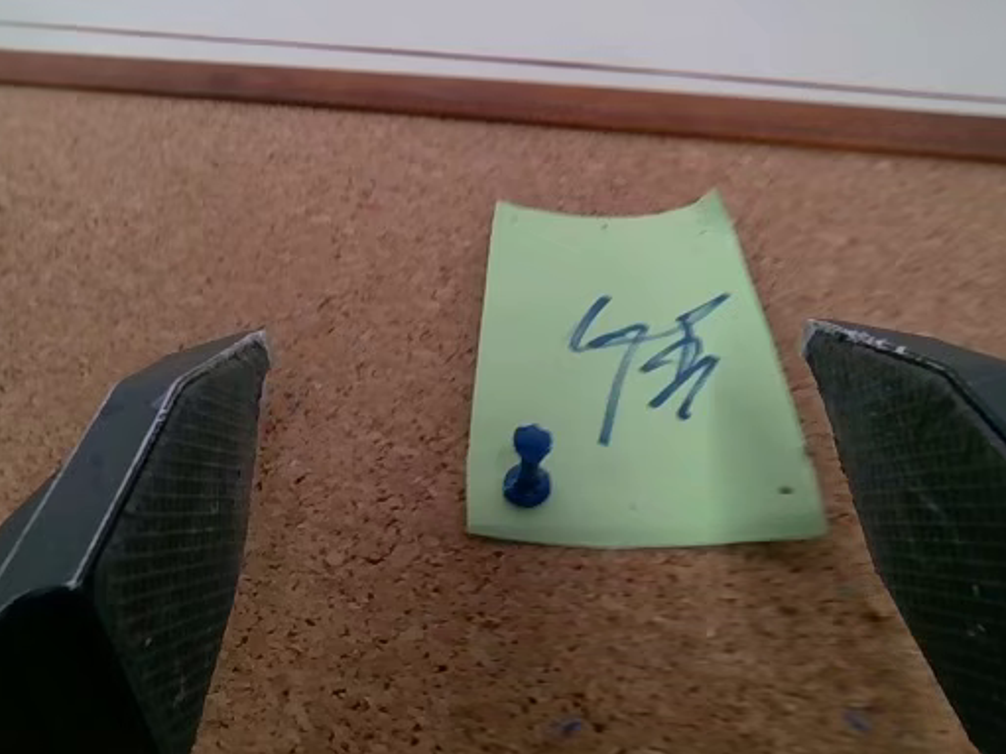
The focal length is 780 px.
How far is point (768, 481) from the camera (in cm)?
12.3
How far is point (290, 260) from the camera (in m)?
0.172
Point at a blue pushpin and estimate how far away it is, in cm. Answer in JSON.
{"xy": [526, 487], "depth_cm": 12.3}
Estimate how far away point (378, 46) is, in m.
0.249
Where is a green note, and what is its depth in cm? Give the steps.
Location: (627, 341)
Edges: (476, 380), (777, 365)
Apparent size = sqrt((777 - 476)^2 + (380 - 365)^2) = 301 px
Real size ≈ 5.4 cm
Depth = focal length * real size / apparent size = 780 * 5.4 / 301 = 14.0 cm
